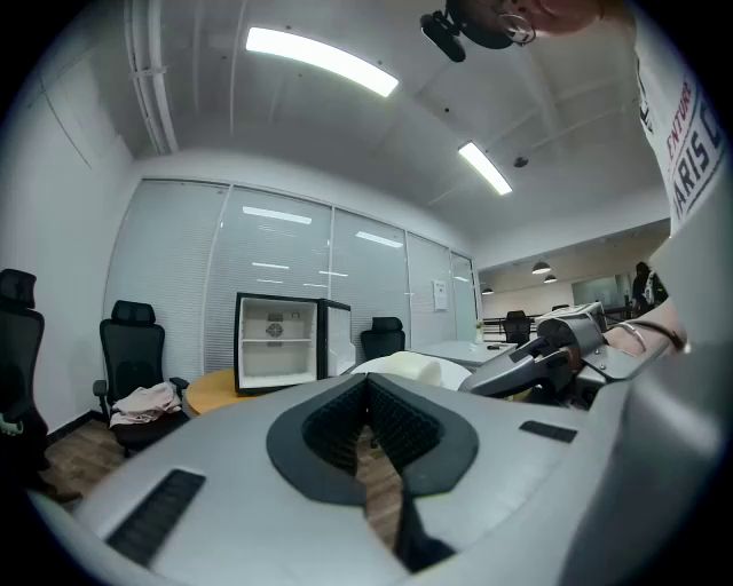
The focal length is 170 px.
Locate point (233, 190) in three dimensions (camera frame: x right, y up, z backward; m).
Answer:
(-1.249, 0.946, -1.245)

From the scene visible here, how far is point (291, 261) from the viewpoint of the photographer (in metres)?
1.455

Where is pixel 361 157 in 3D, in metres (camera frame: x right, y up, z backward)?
(-0.071, 1.946, -2.138)

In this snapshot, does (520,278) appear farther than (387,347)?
Yes

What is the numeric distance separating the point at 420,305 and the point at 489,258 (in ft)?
7.358

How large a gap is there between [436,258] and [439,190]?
144.1cm

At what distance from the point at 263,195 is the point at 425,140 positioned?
2315 mm

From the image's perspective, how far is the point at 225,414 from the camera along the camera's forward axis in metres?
0.050

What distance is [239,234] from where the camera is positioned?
124.8 cm

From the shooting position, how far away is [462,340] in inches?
106.81

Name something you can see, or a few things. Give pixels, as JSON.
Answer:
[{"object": "food", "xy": [414, 367]}]

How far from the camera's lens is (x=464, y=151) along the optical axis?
4.693ft

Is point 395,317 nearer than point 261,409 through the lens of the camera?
No

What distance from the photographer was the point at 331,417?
7.2cm

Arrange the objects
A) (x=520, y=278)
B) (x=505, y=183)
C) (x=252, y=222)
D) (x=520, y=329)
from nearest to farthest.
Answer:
(x=252, y=222) < (x=505, y=183) < (x=520, y=329) < (x=520, y=278)

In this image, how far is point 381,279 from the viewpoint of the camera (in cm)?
195.5

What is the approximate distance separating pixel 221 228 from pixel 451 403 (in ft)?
5.831

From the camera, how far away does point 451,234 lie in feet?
9.955
